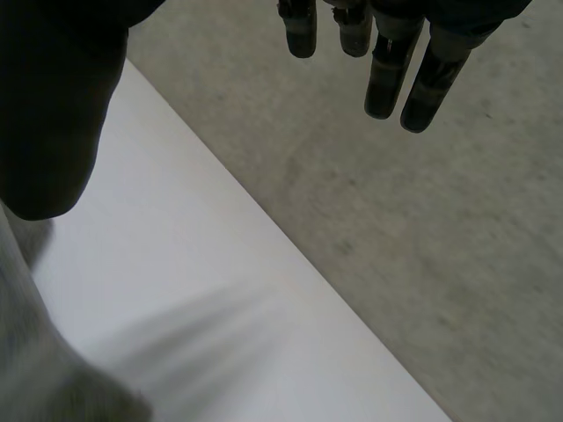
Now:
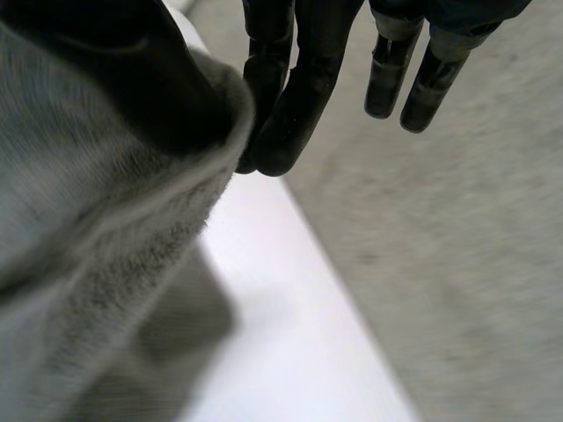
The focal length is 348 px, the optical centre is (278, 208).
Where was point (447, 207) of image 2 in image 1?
[408, 187]
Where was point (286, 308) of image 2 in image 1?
[283, 310]
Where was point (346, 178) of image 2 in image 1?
[310, 178]
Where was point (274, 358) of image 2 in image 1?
[284, 359]
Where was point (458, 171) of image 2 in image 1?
[412, 153]
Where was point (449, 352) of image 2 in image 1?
[437, 319]
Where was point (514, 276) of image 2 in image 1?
[478, 237]
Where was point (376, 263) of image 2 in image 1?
[355, 251]
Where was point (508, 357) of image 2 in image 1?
[488, 310]
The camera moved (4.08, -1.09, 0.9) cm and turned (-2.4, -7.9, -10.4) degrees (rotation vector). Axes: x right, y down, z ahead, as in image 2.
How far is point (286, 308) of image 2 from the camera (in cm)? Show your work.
Same point in image 1: (283, 310)
Lens distortion: small
Without the rotation = (283, 310) rotated by (2.4, 7.9, 10.4) degrees = (314, 299)
Parallax in x = 314 − 286 = 28 px
Pixels from centre = 314 − 278 = 36 px
Depth = (focal length × move right − pixels from centre × move ahead) ÷ parallax = (348 × 4.08 − 36 × 0.9) ÷ 28 = (1419.84 − 32.4) ÷ 28 = 1387.44 ÷ 28 = 49.6 cm
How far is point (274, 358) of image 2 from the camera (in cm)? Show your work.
Same point in image 1: (284, 359)
Lens distortion: small
Without the rotation = (284, 359) rotated by (2.4, 7.9, 10.4) degrees = (306, 346)
Parallax in x = 306 − 274 = 32 px
Pixels from centre = 306 − 278 = 28 px
Depth = (focal length × move right − pixels from centre × move ahead) ÷ parallax = (348 × 4.08 − 28 × 0.9) ÷ 32 = (1419.84 − 25.2) ÷ 32 = 1394.64 ÷ 32 = 43.6 cm
